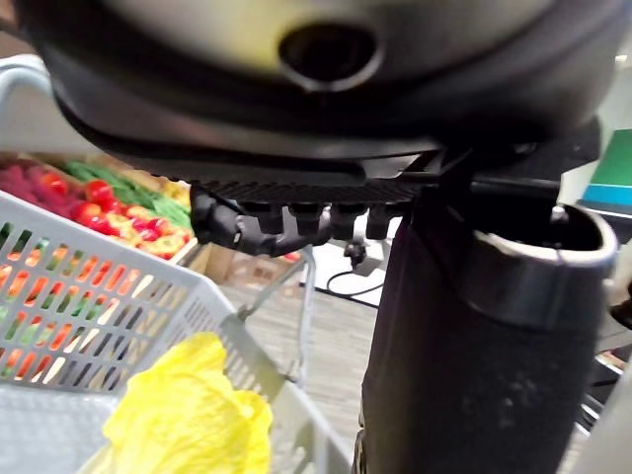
In the real scene, point 303,38 and point 18,204 are separated by 31.2 cm, point to point.
Between point 18,204 and point 580,341, the more distant from the lens is point 18,204.
Comparing point 303,38 with point 7,297, the object at greater depth is point 7,297.
In camera coordinates, point 527,71 has a depth of 4.2 cm.
The photo places point 473,64 at a depth of 4.1 cm.
From the lens, point 478,379 is about 5.0 cm away.
